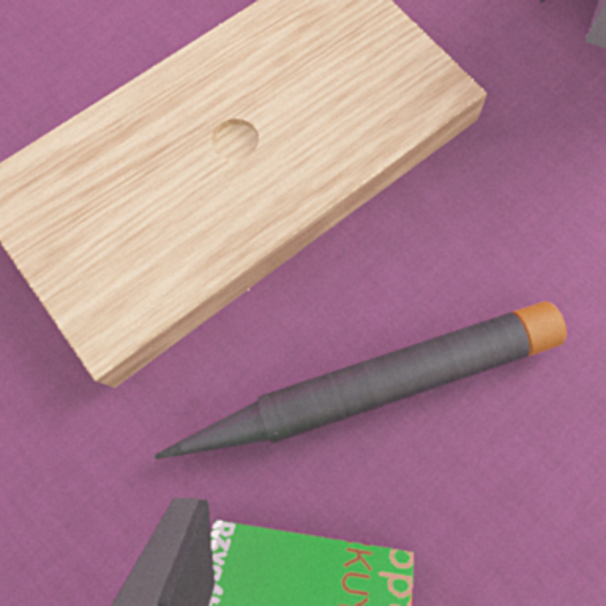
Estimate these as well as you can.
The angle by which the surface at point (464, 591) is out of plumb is 90°.
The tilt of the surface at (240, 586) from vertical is 57°.
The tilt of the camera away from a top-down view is 17°.
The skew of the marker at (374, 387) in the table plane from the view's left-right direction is 17°.
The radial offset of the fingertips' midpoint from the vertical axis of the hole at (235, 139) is 13cm.
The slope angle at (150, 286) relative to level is 0°.
